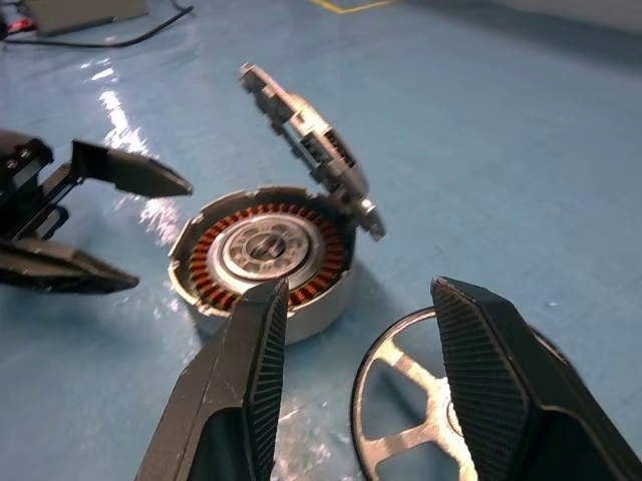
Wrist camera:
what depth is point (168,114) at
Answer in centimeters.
38.2 cm

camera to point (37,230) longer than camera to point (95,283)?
Yes

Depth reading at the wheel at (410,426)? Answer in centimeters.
17.2 cm

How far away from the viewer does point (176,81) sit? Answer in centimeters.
43.7 cm

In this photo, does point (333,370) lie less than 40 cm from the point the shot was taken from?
Yes

